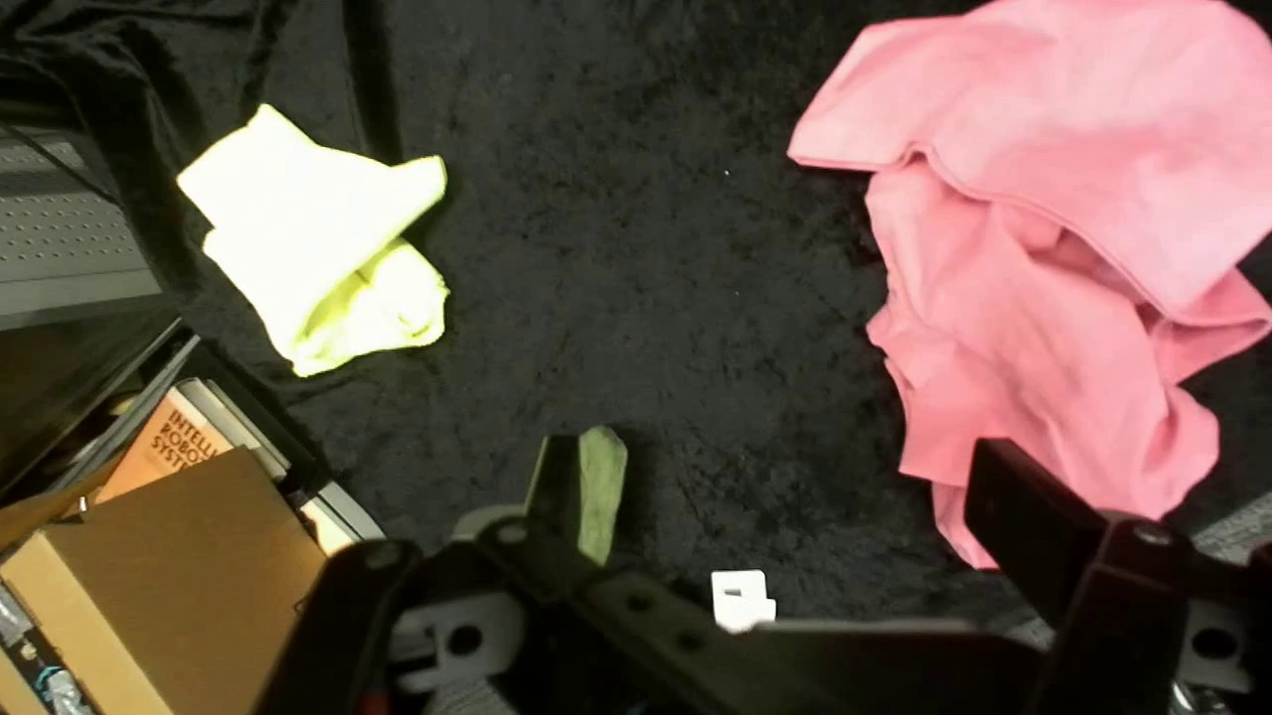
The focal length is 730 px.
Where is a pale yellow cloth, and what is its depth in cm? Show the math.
Pixel: (306, 207)
Opposite edges: (299, 130), (357, 354)
Span in the image = √((357 − 299)² + (354 − 130)²) = 231 px
Physical span ≈ 14.2 cm
Distance from the camera = focal length × physical span / span in the image = 730 × 14.2 / 231 = 44.9 cm
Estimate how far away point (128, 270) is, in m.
1.234
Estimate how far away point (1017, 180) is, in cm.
32.6
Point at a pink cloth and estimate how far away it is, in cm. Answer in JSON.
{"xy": [1053, 120], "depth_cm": 32.8}
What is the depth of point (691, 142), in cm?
40.1
